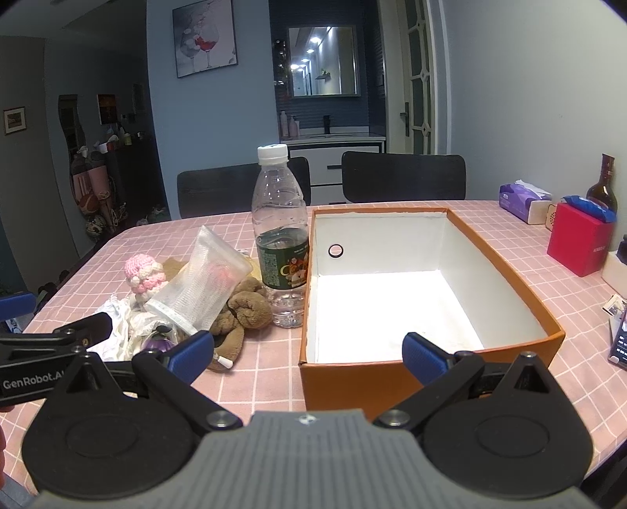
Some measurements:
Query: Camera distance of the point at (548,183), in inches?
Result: 24.4 inches
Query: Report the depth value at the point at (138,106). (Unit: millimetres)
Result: 3192 millimetres
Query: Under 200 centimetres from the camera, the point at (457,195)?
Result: Yes
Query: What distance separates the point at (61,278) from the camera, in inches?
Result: 72.4 inches
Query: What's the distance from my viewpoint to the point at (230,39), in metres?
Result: 1.518 metres
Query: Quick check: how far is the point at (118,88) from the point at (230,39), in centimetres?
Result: 231.9 centimetres
